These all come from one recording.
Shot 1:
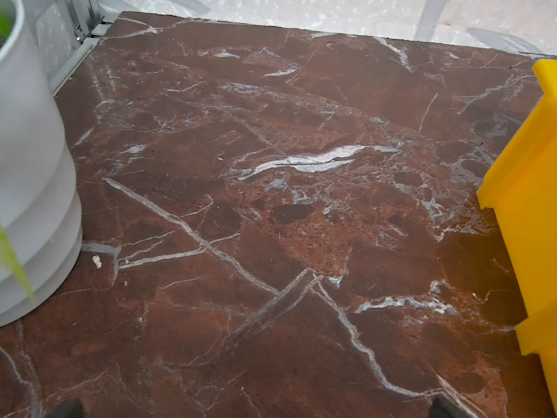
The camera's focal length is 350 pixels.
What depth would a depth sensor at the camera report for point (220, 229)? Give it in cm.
Somewhere near 21.5cm.
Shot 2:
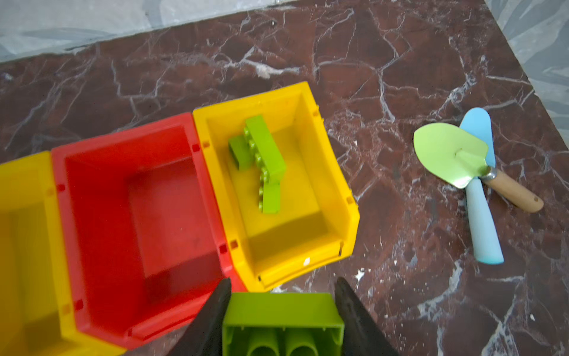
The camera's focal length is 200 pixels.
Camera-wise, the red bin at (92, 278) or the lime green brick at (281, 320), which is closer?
It looks like the lime green brick is nearer.
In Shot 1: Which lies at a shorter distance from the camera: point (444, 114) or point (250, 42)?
Point (444, 114) is closest.
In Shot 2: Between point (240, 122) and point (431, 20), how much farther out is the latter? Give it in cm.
12.8cm behind.
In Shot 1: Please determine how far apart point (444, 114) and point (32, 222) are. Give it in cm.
30.3cm
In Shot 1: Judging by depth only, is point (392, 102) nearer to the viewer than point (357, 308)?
No
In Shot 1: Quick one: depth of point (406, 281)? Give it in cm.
Close to 20.4cm.
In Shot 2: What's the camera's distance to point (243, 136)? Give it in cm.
About 23.8cm from the camera.
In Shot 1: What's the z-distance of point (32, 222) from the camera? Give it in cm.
The camera is 13.9cm from point (32, 222).
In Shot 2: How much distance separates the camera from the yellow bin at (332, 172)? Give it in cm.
Maybe 19.4cm.
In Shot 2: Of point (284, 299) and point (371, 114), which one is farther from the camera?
Point (371, 114) is the farther one.
